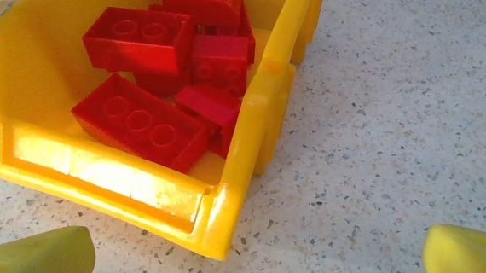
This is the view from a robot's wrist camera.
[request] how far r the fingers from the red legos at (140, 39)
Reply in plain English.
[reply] The distance separating the red legos at (140, 39) from the fingertips is 12.6 centimetres.
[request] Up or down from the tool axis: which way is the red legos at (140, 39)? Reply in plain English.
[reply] For pointing at the red legos at (140, 39), the required vertical shift in the gripper frame is up.
